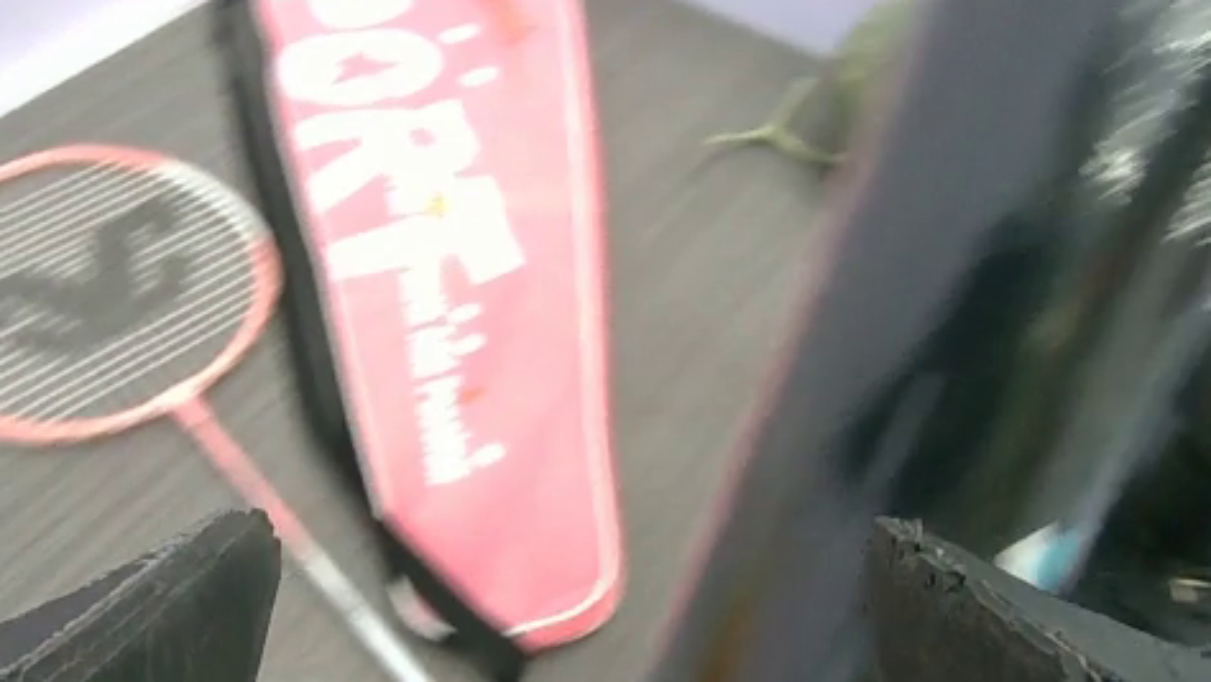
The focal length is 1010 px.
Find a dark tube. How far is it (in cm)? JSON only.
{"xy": [1145, 1], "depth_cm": 13.3}
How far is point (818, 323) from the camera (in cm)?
17.6
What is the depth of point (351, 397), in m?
0.527
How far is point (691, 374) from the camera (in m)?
0.561
